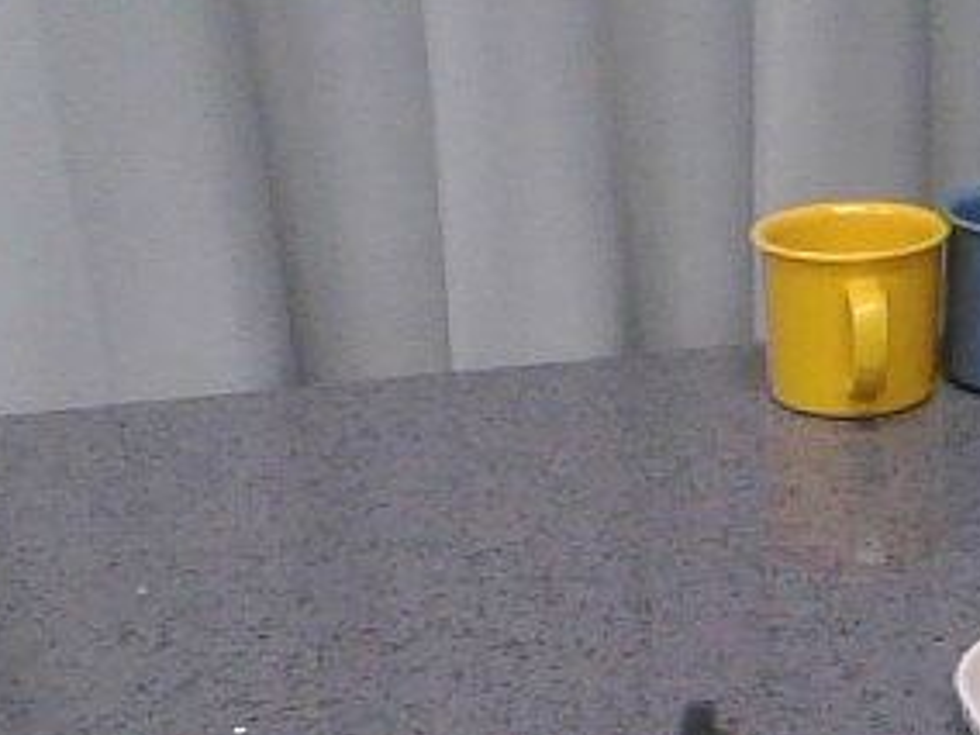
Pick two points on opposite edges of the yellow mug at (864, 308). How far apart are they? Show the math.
Real span ≈ 6.7 cm
Edges: (767, 308), (940, 308)
Span in pixels = 940 - 767 = 173 px
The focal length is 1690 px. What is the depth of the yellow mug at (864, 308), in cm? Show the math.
Depth = focal length · real span / span in pixels = 1690 · 6.7 / 173 = 65.5 cm
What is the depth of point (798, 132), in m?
0.714
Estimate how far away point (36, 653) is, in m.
0.520
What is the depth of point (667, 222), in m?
0.742
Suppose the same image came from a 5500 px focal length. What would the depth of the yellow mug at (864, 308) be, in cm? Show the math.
Depth = focal length · real span / span in pixels = 5500 · 6.7 / 173 = 213.0 cm
